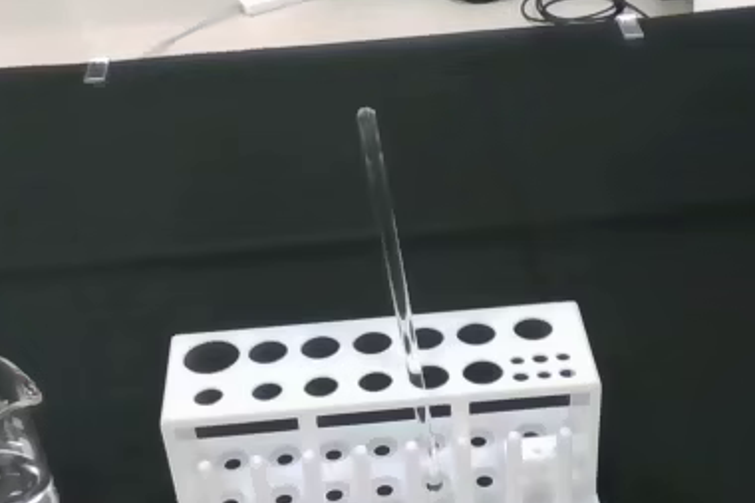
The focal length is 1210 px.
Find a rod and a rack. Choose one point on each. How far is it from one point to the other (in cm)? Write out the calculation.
Rod: at (392, 253), depth ≈ 58.6 cm
Rack: at (193, 494), depth ≈ 64.4 cm
Offset across the image ≈ 16.5 cm
Depth offset = 64.4 - 58.6 = 5.8 cm
Total distance = √(offset across the image² + depth offset²) = √(16.5² + 5.8²) = 17.5 cm
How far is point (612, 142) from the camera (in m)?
0.991
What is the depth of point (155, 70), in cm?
112.5
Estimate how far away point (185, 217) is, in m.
0.925
